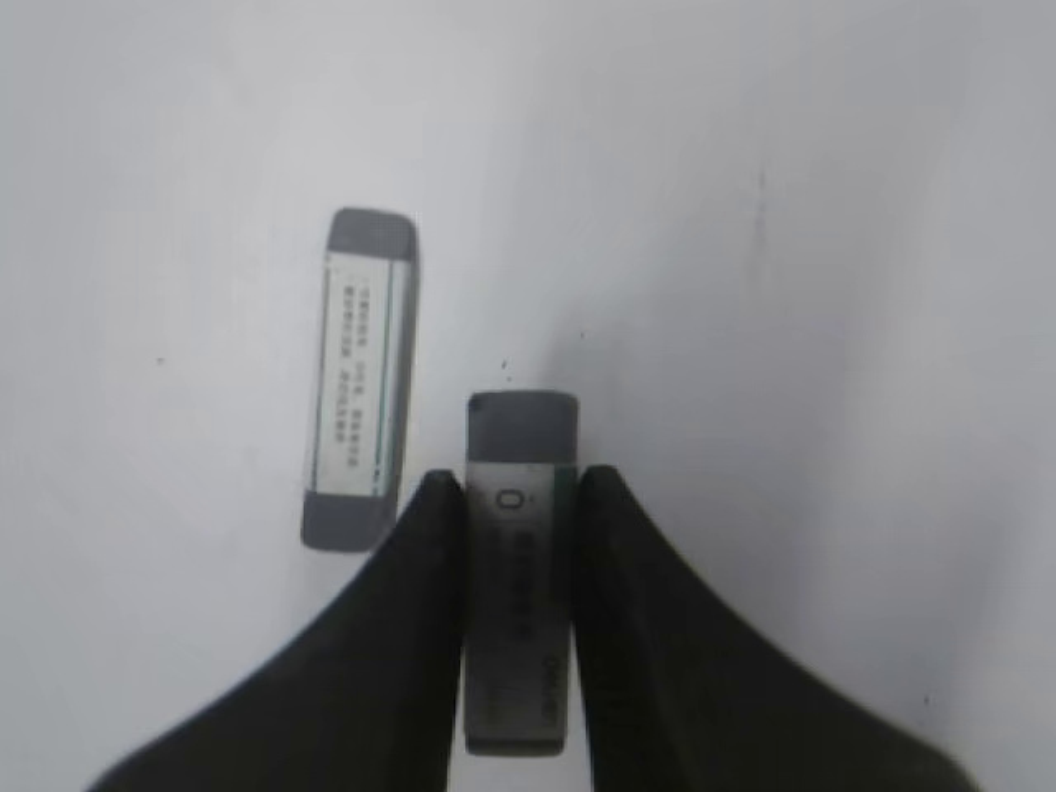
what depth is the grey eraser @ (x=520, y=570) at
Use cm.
10.3 cm
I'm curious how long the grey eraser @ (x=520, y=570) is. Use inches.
1.9 in
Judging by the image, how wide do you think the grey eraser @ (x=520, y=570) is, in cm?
1.2 cm
